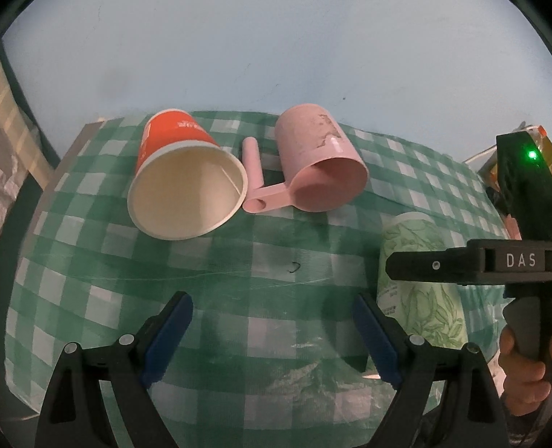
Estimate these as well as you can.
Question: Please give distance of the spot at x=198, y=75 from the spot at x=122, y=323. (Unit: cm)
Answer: 29.5 centimeters.

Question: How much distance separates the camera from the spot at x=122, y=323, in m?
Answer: 0.129 meters.

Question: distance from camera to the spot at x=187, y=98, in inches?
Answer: 10.3 inches.

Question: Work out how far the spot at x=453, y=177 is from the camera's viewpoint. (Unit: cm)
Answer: 34.4 centimeters.

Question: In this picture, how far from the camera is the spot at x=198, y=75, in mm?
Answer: 234 millimeters.

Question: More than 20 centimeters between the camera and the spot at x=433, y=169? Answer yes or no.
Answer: Yes.

